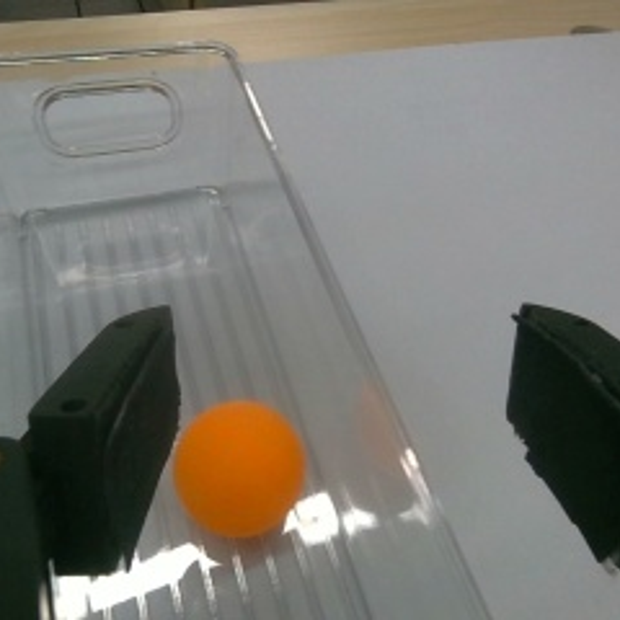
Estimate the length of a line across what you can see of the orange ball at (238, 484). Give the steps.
True size ≈ 3.9 cm
Opposite edges: (238, 401), (238, 536)
Size in pixels = 536 - 401 = 135 px
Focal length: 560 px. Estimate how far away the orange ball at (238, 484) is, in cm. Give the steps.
Depth = focal length * true size / size in pixels = 560 * 3.9 / 135 = 16.2 cm
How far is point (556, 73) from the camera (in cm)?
36.6
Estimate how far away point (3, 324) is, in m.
0.220
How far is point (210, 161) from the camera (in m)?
0.283
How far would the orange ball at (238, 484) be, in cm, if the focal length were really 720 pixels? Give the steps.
Depth = focal length * true size / size in pixels = 720 * 3.9 / 135 = 20.8 cm
